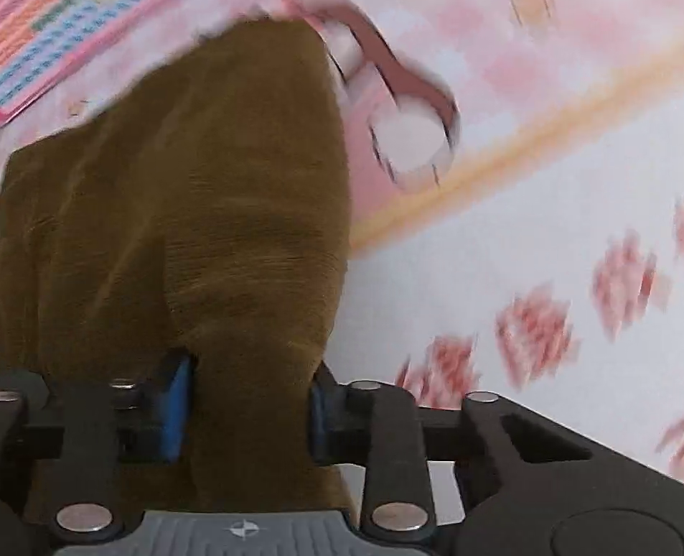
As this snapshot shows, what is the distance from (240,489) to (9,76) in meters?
0.44

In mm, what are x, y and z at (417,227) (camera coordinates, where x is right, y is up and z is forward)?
(30, 20, 210)

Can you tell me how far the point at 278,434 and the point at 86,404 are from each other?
0.05 meters

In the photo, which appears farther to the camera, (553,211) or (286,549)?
(553,211)

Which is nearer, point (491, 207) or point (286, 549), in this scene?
point (286, 549)

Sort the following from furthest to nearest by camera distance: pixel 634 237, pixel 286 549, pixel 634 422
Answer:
pixel 634 237
pixel 634 422
pixel 286 549

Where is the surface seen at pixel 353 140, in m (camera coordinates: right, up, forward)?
(0.006, 0.063, 0.242)

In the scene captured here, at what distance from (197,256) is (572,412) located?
0.13m

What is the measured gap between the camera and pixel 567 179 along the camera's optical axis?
19.4cm

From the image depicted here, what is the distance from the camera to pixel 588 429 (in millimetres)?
154

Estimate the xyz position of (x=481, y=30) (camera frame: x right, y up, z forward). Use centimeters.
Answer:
(7.5, 12.1, 24.5)

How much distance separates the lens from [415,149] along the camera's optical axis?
0.23 m

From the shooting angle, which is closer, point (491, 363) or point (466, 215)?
point (491, 363)

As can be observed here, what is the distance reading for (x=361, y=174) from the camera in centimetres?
23.2

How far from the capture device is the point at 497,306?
0.605 feet

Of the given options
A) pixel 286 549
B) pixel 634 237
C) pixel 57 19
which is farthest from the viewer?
pixel 57 19

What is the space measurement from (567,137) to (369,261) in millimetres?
97

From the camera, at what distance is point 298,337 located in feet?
0.41

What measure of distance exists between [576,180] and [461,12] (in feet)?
0.40

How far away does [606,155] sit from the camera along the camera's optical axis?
0.19 meters

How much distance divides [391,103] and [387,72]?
2.2 centimetres

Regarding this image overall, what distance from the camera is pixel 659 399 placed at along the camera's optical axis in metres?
0.15

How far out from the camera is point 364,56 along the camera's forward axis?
0.873 feet
